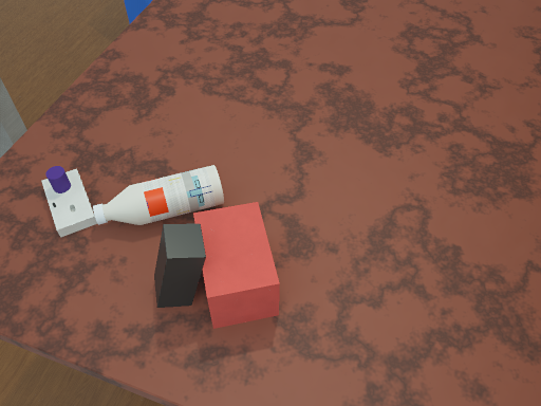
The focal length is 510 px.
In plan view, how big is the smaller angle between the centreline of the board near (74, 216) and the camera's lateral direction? 63°.
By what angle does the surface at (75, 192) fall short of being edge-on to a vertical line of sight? 89°.
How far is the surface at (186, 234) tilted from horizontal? 16°.
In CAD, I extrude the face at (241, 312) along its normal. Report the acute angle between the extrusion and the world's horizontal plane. 0°.
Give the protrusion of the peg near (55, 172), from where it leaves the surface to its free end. 3.5 cm.
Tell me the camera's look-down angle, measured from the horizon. 51°.
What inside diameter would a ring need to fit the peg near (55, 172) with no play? 2.8 cm.
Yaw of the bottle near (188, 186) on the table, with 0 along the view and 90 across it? 72°.
